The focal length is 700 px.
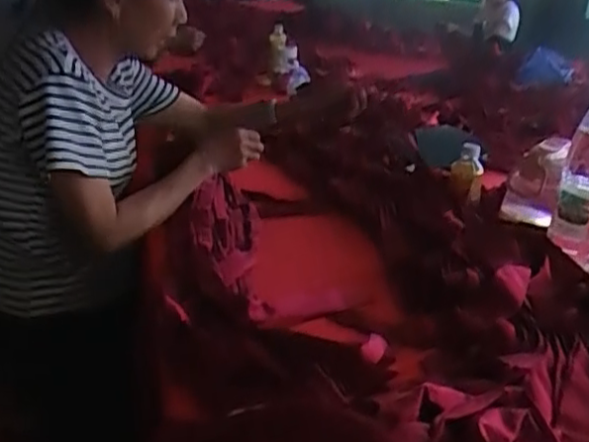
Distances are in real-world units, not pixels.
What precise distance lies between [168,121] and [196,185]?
223 millimetres

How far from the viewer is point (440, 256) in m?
0.945

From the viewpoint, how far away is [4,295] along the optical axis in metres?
1.101

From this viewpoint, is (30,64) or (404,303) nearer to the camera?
(404,303)

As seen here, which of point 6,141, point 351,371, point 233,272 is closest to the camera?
point 351,371

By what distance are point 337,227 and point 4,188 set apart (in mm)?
529

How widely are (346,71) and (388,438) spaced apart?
2.256 metres

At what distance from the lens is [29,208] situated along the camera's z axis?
1068mm

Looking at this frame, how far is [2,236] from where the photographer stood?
1.083m

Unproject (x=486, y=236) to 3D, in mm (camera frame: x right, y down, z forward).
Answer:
(280, 22, 1021)

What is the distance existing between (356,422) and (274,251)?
1.841ft

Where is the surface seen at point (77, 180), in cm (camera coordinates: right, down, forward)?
(-31.3, -5.8, 99.8)

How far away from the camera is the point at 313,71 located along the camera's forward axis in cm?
245.7

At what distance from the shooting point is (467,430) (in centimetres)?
49.1

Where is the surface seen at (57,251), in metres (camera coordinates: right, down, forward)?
(-0.356, 0.045, 1.041)

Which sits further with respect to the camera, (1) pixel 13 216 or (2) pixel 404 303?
(1) pixel 13 216

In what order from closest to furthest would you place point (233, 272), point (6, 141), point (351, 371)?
point (351, 371), point (233, 272), point (6, 141)

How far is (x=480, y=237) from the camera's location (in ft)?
3.313

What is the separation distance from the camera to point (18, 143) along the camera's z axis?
101.9 cm

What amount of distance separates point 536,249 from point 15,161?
803mm

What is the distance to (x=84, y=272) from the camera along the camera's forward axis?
3.454 feet

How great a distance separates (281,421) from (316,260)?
1.811 ft

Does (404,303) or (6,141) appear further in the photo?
(6,141)
